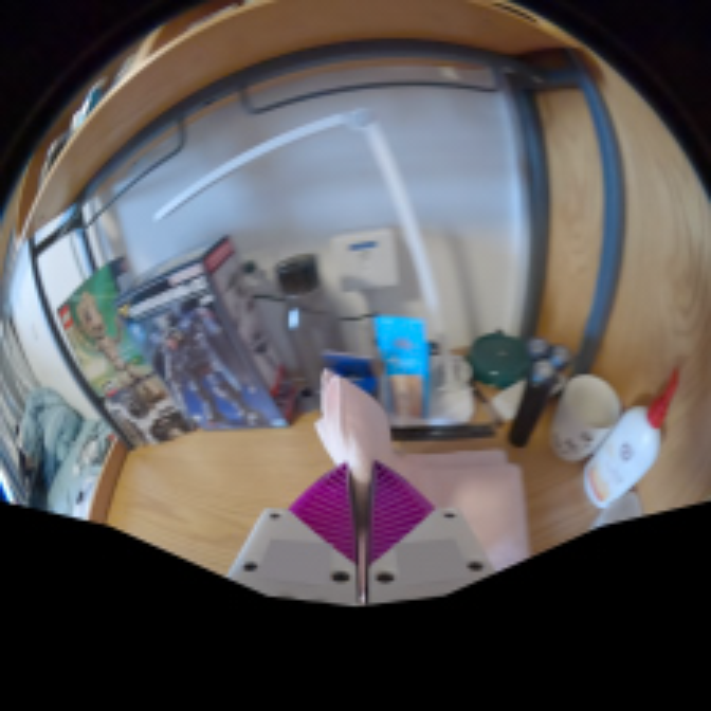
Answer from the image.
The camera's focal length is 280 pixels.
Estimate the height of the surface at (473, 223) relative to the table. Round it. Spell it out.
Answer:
Twenty-four centimetres.
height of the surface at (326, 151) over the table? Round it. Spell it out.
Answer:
Thirty-nine centimetres.
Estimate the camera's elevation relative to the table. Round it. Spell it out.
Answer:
Thirty-five centimetres.
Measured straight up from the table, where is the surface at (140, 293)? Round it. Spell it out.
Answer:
Thirty centimetres.
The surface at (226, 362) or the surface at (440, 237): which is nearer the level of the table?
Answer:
The surface at (226, 362).
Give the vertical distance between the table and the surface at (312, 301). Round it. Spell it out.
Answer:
Twenty-one centimetres.
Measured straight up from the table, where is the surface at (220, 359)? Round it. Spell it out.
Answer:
Seventeen centimetres.
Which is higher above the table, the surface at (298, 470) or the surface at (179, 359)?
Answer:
The surface at (179, 359).
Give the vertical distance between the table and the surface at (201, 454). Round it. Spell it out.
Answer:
Zero centimetres.
